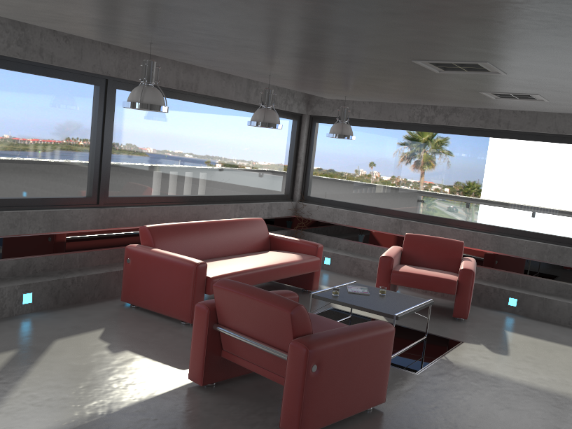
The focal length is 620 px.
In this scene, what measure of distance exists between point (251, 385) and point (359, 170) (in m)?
5.90

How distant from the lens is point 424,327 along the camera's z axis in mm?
7195

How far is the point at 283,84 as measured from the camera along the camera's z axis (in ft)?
24.9

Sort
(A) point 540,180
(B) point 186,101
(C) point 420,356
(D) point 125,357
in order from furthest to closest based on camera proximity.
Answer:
(A) point 540,180 → (B) point 186,101 → (C) point 420,356 → (D) point 125,357

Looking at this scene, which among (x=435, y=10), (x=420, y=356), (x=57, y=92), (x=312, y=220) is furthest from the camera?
(x=312, y=220)

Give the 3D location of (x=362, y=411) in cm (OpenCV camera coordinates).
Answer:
(56, 144, 453)

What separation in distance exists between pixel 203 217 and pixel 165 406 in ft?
14.8

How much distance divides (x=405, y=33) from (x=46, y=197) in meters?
4.44

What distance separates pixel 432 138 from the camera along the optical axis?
955 cm

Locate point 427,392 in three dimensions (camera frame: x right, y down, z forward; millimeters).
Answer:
(1184, 1490, 5197)

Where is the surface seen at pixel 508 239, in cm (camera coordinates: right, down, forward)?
(314, 36, 881)

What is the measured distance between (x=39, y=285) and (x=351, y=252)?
533cm

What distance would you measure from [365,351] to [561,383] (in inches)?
98.4

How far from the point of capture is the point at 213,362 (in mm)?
4726

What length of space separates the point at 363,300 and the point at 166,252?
82.3 inches

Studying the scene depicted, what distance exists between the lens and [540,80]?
498cm

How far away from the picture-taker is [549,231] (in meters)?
8.69

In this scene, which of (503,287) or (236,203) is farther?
(236,203)

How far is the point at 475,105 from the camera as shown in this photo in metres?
7.63

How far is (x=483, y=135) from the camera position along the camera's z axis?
908 centimetres

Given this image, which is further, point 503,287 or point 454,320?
point 503,287

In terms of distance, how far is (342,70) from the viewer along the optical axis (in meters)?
5.68

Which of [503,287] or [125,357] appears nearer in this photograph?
[125,357]
